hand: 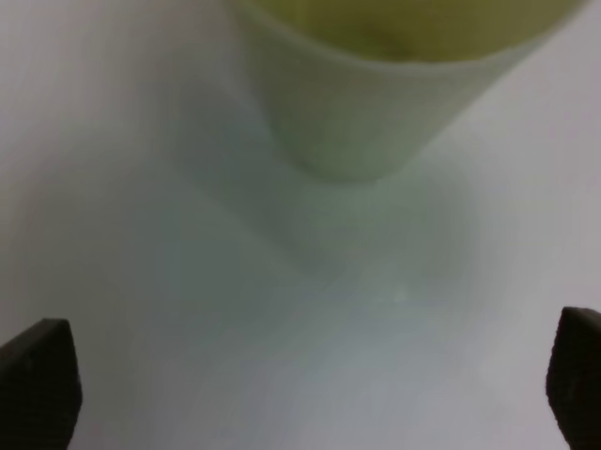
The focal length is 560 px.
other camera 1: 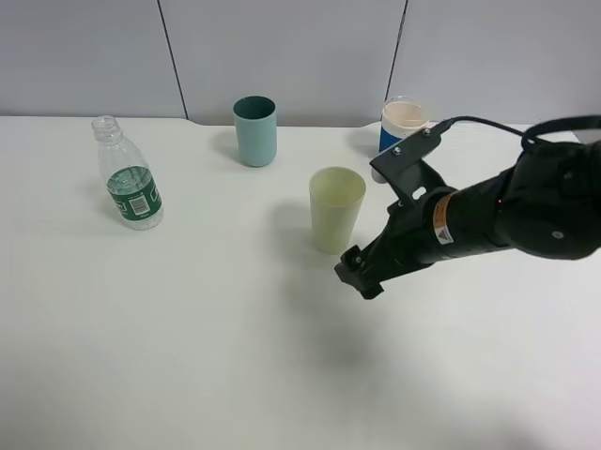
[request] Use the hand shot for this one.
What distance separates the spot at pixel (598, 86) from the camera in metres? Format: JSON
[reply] {"value_m": 0.180}
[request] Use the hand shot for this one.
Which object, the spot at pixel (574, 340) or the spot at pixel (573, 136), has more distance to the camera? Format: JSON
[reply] {"value": "spot at pixel (573, 136)"}
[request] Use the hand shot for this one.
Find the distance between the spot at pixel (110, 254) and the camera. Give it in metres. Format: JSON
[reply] {"value_m": 0.166}
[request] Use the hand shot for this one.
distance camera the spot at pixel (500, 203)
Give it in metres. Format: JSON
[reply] {"value_m": 0.171}
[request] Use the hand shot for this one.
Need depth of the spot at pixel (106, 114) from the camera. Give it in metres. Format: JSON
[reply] {"value_m": 0.177}
